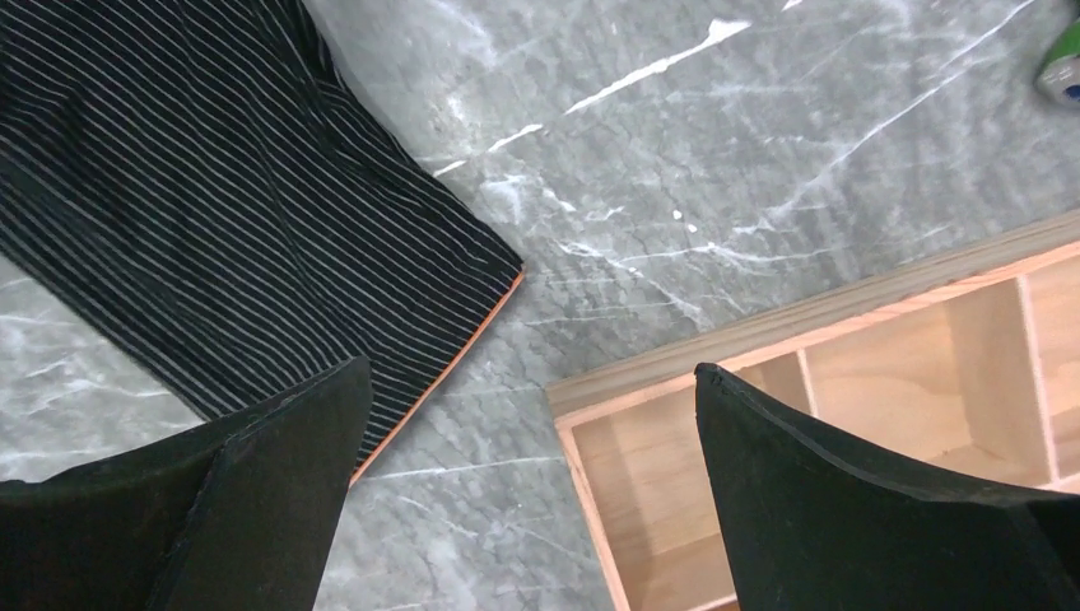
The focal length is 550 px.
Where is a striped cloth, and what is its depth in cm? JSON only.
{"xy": [227, 217], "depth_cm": 25.2}
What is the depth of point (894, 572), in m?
0.06
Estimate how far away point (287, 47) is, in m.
0.24
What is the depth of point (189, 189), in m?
0.25
